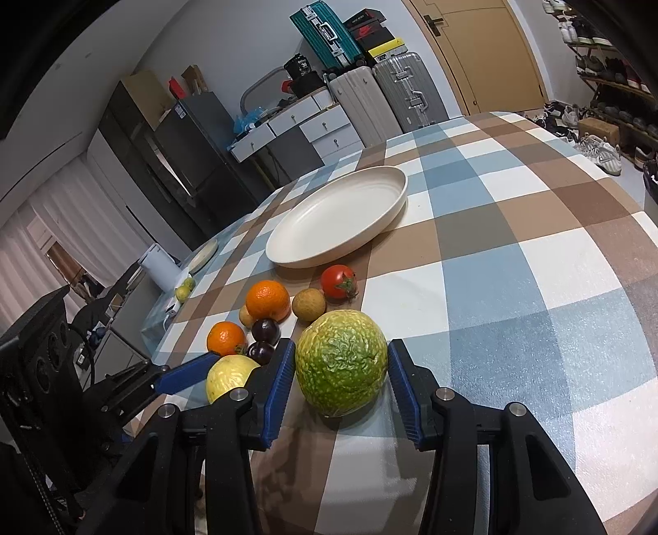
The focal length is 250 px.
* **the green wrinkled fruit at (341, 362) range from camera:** 97 mm
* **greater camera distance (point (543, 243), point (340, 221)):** Point (340, 221)
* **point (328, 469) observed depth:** 116 mm
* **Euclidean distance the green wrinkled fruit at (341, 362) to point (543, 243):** 170 mm
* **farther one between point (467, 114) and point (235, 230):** Point (467, 114)
